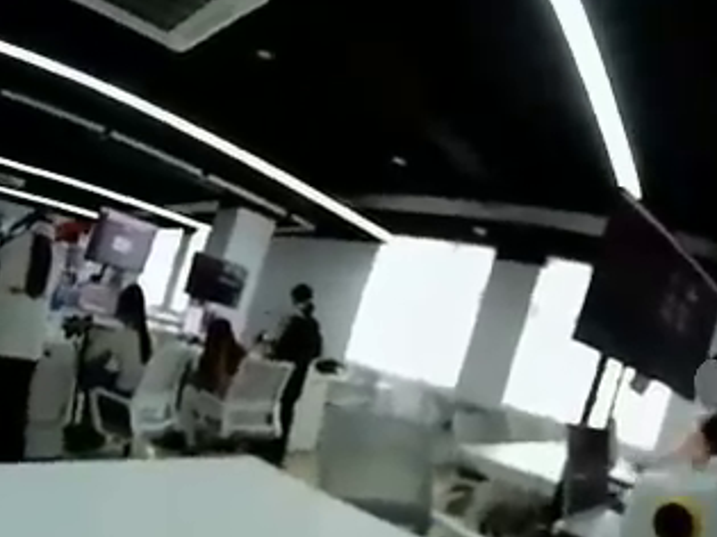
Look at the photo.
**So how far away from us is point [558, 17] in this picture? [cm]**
Around 155.6 centimetres

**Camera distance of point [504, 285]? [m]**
Around 5.098 metres

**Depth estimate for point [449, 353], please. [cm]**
Around 515.6 centimetres

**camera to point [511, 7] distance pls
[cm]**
Around 208.7 centimetres

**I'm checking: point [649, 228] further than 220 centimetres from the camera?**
Nope

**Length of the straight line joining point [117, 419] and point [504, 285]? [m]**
Around 4.053 metres

